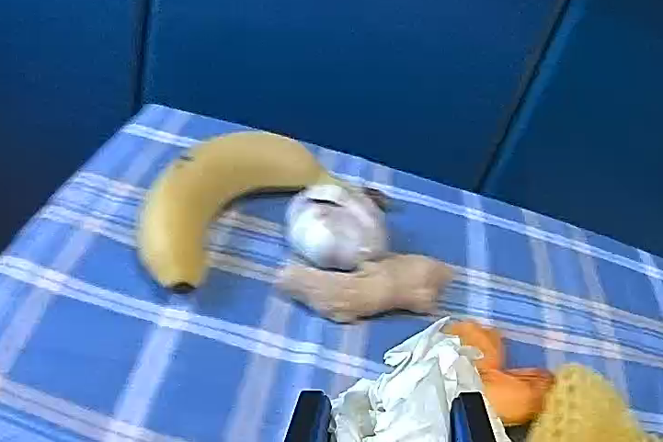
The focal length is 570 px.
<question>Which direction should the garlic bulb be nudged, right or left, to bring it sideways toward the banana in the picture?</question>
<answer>left</answer>
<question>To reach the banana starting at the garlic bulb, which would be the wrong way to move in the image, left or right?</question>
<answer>right</answer>
